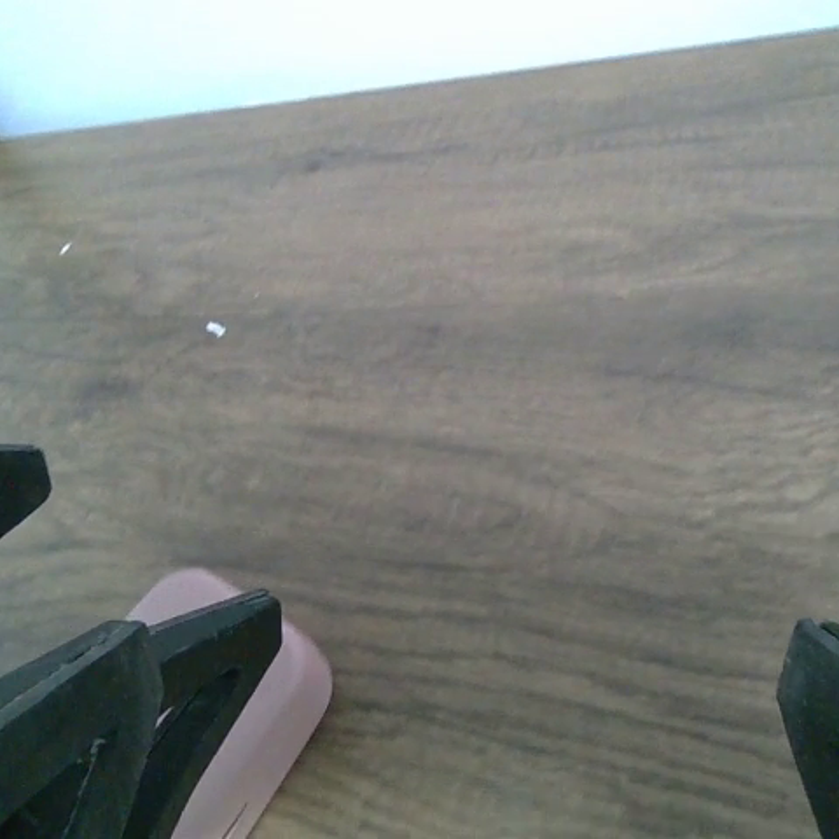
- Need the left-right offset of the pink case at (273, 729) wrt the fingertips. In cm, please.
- left 5.3 centimeters
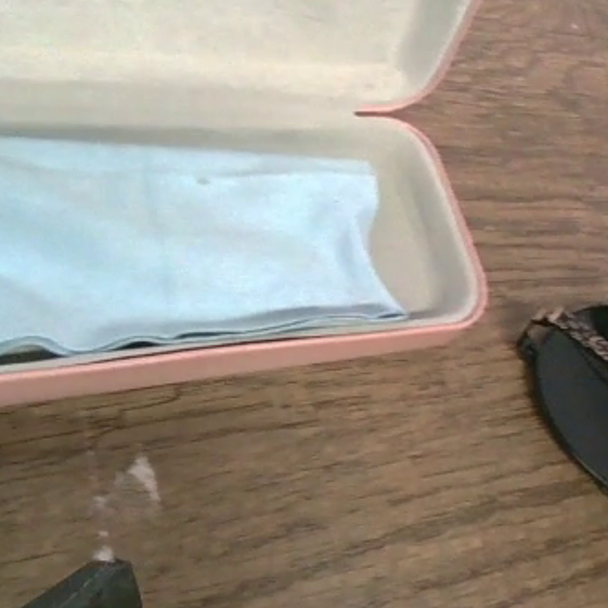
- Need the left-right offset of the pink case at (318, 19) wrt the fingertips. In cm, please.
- left 1.8 centimeters
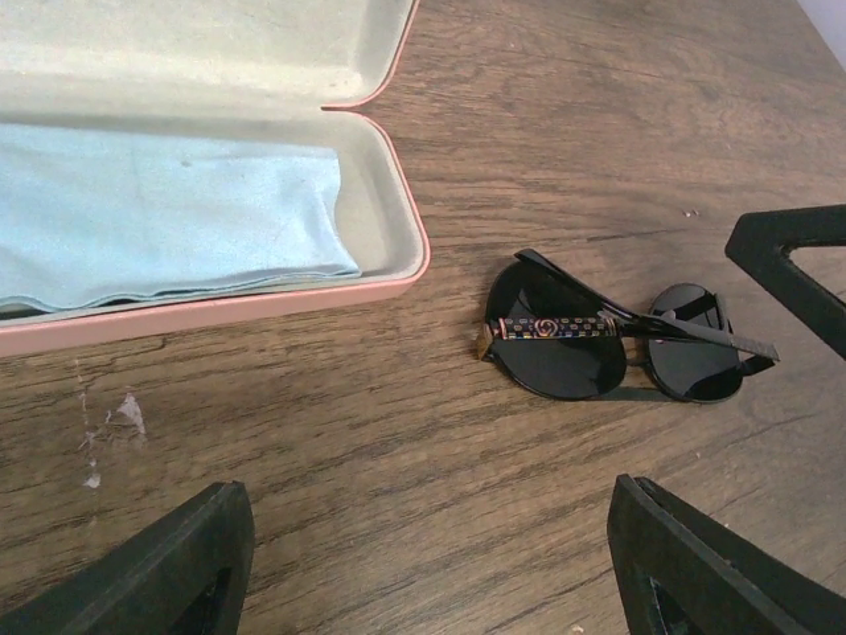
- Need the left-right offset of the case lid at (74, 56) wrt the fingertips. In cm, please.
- left 9.9 centimeters
